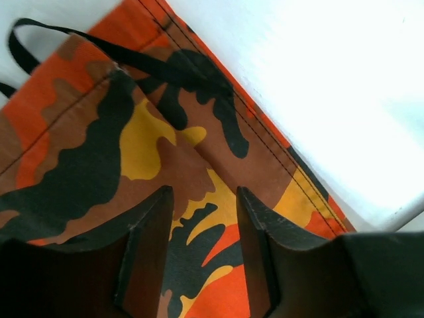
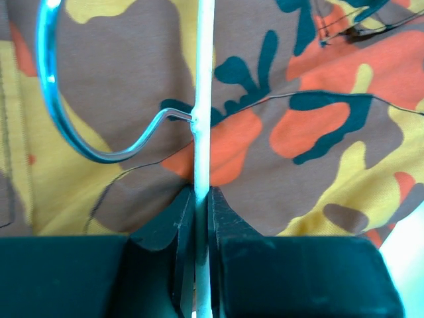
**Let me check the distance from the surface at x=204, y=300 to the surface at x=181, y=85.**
10 centimetres

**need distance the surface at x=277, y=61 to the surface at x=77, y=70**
11 centimetres

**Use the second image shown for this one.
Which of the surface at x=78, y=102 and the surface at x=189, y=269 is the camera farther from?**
the surface at x=78, y=102

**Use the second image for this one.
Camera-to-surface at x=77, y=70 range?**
12 centimetres

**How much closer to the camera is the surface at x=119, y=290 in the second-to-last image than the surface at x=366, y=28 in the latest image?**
10 centimetres

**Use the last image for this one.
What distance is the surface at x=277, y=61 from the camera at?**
16 centimetres

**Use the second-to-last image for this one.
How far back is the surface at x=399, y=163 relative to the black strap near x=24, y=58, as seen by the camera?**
3 centimetres

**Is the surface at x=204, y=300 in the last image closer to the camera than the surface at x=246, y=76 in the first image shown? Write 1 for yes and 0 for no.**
1

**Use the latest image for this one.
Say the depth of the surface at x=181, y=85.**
13 centimetres

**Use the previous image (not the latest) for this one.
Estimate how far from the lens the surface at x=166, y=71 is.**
15 centimetres

